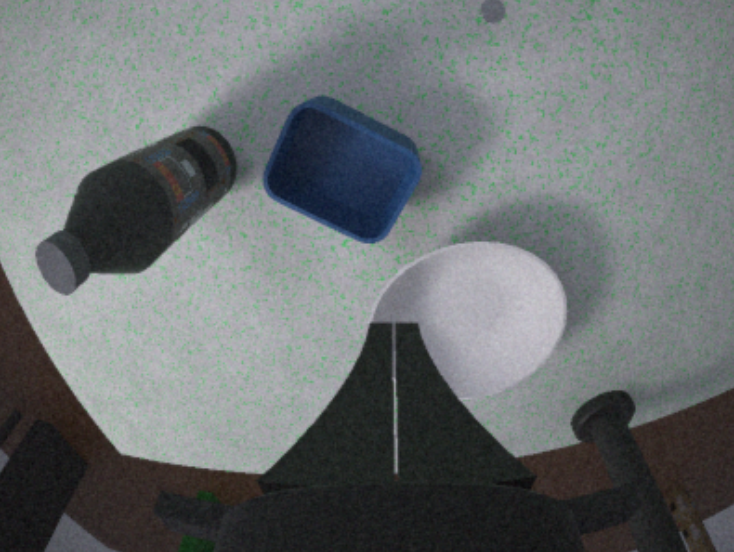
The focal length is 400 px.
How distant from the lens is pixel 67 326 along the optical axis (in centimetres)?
44.4

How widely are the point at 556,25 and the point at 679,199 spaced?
0.695 feet

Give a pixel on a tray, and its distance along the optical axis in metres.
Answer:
(342, 170), 0.308 metres

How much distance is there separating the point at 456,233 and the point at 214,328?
268mm

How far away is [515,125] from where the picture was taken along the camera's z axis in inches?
11.08

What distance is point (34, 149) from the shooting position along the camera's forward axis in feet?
1.047

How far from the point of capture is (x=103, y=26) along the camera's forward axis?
25.5 centimetres

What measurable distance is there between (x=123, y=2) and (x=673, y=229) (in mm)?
564

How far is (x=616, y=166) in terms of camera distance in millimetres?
290

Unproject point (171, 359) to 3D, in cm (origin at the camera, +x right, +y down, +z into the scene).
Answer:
(-23.7, 10.8, 44.4)

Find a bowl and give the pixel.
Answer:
(478, 313)

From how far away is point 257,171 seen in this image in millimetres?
317

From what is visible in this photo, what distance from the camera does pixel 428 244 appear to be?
340mm

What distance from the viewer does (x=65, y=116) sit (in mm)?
299

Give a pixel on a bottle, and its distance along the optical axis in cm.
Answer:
[138, 207], 19.4 cm

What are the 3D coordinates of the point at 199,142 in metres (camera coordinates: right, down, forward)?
(-0.127, -0.095, 0.270)

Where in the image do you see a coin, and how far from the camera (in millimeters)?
(493, 10), 235 millimeters

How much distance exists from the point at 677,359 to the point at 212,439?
64.3 cm
